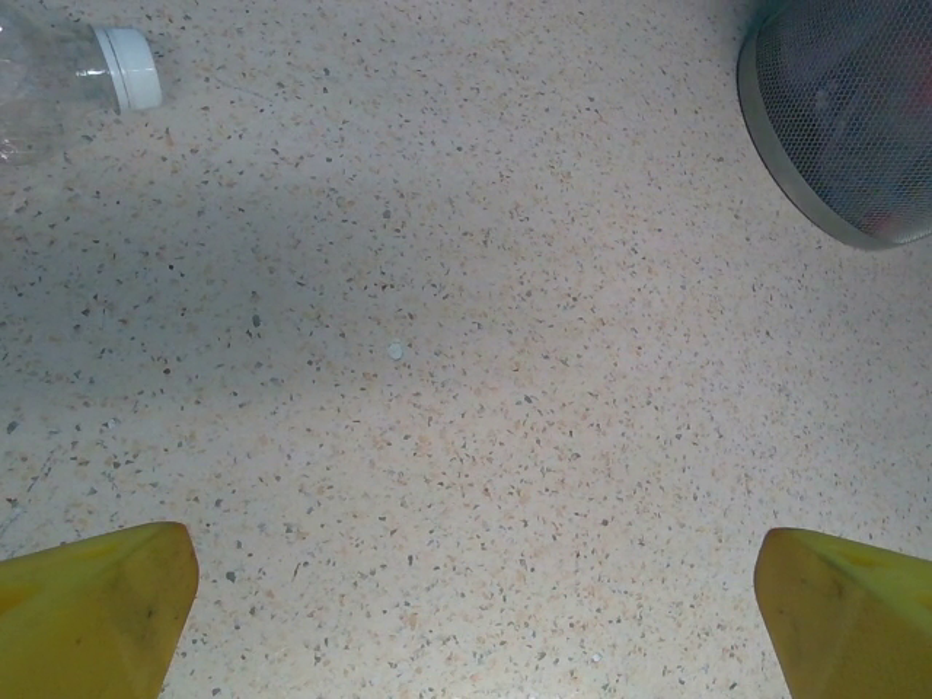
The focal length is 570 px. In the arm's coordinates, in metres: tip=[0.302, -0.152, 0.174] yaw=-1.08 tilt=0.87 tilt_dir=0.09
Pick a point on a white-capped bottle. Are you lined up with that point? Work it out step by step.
White-capped bottle: pixel (58, 73)
Going straight down, the gripper lands at: (314, 539)
Offset right in the picture: about -0.126 m
Offset up in the picture: about 0.191 m
Picture right, in the arm's axes = (cos(yaw), sin(yaw)) = (cos(-1.08), sin(-1.08)) = (0.471, -0.882)
Picture up, in the arm's axes = (-sin(yaw), cos(yaw)) = (0.882, 0.471)
Move = offset right * picture right + offset up * picture up = -0.126 * (0.471, -0.882) + 0.191 * (0.882, 0.471) = (0.109, 0.201) m
New position = tip + move = (0.302, -0.152) + (0.109, 0.201) = (0.411, 0.049) m
Distance to move = sqrt(0.109^2 + 0.201^2) = 0.229 m
Lined up (within 0.02 m)? 0.229 >= 0.02, so no
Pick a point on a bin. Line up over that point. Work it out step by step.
Bin: pixel (845, 131)
Going straight down, the gripper lands at: (314, 539)
Offset right in the picture: about 0.303 m
Offset up in the picture: about 0.249 m
Picture right, in the arm's axes = (cos(yaw), sin(yaw)) = (cos(-1.08), sin(-1.08)) = (0.471, -0.882)
Picture up, in the arm's axes = (-sin(yaw), cos(yaw)) = (0.882, 0.471)
Move = offset right * picture right + offset up * picture up = 0.303 * (0.471, -0.882) + 0.249 * (0.882, 0.471) = (0.362, -0.150) m
New position = tip + move = (0.302, -0.152) + (0.362, -0.150) = (0.664, -0.302) m
Distance to move = sqrt(0.362^2 + (-0.150)^2) = 0.392 m
Lined up before moving (within 0.02 m)? 0.392 >= 0.02, so no
